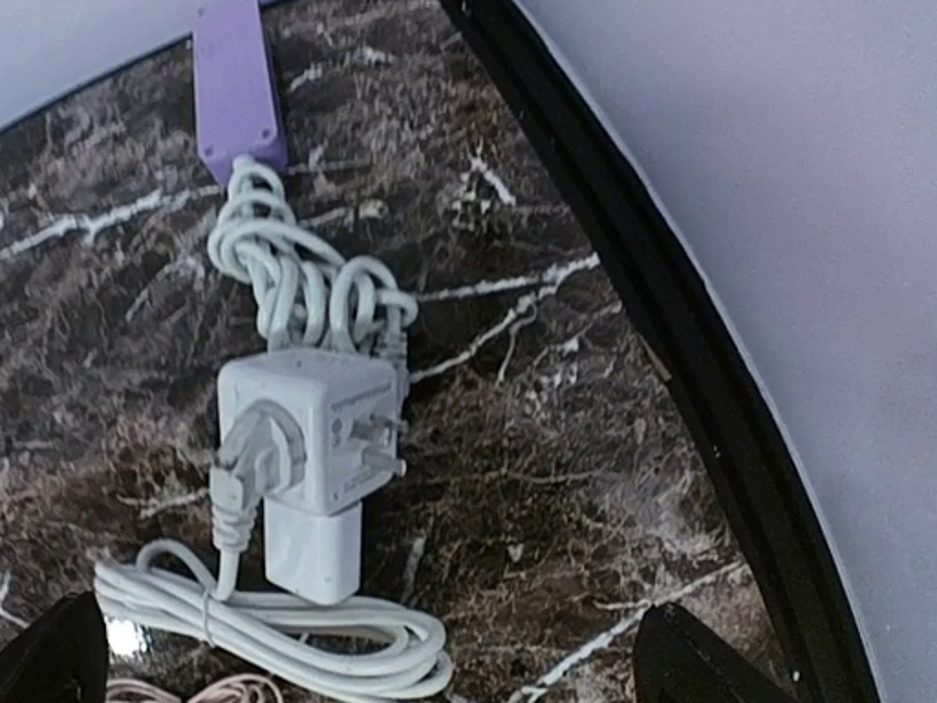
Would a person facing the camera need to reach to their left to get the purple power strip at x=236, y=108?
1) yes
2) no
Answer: 2)
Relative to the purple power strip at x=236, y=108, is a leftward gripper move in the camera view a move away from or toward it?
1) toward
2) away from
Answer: 1)
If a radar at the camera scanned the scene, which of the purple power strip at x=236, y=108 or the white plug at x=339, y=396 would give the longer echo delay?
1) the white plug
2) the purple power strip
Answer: 2)
